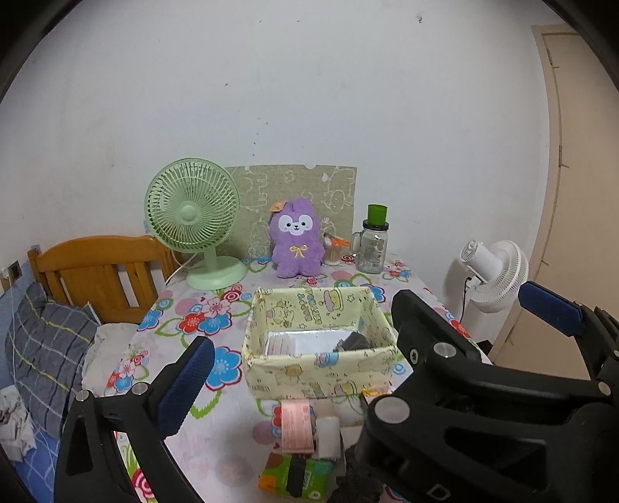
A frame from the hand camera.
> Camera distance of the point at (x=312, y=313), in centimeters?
41.5 centimeters.
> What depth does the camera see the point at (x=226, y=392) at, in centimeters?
Roughly 31.2 centimeters.
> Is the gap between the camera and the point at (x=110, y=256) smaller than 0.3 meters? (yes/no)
no
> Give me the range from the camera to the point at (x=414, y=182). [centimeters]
About 70.6 centimeters from the camera.
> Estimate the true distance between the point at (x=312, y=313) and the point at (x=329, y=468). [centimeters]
approx 26.1 centimeters
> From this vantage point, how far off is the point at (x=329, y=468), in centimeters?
That's 19.8 centimeters.
